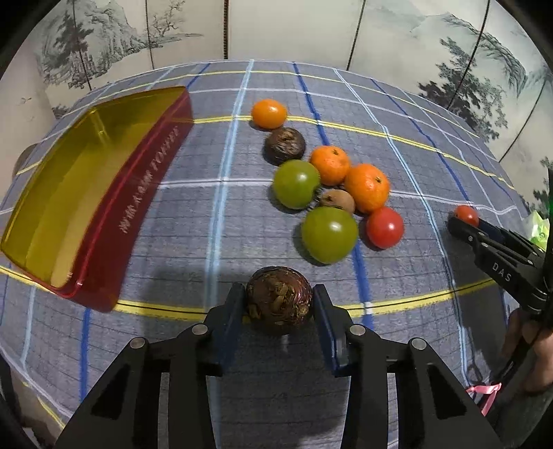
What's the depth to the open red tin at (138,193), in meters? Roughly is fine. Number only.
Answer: 0.13
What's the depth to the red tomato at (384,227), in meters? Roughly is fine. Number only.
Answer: 0.14
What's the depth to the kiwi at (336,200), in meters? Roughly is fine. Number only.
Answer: 0.15
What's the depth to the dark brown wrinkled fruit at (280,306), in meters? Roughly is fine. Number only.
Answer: 0.10
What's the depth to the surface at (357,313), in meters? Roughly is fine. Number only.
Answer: 0.13
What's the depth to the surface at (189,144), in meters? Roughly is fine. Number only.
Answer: 0.20
